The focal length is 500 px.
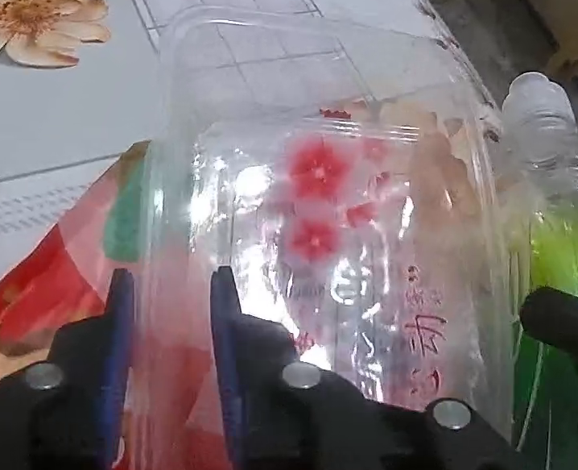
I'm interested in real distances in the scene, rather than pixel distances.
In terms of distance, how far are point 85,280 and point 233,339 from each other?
0.243 ft

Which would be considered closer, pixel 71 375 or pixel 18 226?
pixel 71 375

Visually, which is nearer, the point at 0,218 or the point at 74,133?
the point at 0,218

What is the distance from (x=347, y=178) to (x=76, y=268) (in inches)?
4.32

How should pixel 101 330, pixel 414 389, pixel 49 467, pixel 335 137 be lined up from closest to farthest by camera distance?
1. pixel 49 467
2. pixel 101 330
3. pixel 414 389
4. pixel 335 137

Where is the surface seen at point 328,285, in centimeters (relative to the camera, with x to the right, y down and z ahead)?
(1.5, 1.9, 18.2)

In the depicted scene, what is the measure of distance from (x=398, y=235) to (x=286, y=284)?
5.5cm

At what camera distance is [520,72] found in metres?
1.240

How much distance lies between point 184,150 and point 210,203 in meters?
0.023

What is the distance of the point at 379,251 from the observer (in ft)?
0.636

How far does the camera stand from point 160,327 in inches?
5.99

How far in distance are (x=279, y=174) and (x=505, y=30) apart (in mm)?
1423

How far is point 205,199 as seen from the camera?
0.177 m

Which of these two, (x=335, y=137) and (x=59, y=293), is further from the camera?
(x=335, y=137)

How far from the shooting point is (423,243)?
0.206 m

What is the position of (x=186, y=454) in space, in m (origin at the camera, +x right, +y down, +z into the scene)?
(-0.028, 0.069, 0.141)

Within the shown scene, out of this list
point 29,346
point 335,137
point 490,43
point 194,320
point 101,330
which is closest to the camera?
point 101,330

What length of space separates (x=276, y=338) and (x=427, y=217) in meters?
0.132

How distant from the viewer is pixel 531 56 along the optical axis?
1311 millimetres

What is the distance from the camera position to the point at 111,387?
8.0 cm

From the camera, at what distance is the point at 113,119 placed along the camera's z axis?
18.4cm

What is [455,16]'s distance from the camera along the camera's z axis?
3.991 ft

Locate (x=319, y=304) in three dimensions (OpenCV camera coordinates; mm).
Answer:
(12, 25, 179)
